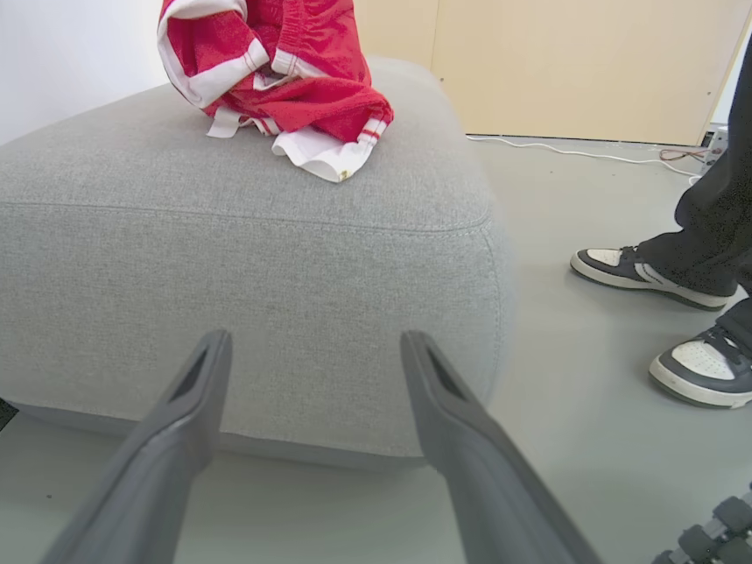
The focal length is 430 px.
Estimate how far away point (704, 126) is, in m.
1.630
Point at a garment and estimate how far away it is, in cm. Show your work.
Position in the image: (264, 64)
Opposite edges: (171, 81), (370, 81)
Size in pixels = 370 - 171 = 199 px
Actual size ≈ 15.9 cm
Distance from the camera = focal length * actual size / size in pixels = 430 * 15.9 / 199 = 34.4 cm
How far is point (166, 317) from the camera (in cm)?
32.9
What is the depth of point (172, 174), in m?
0.328
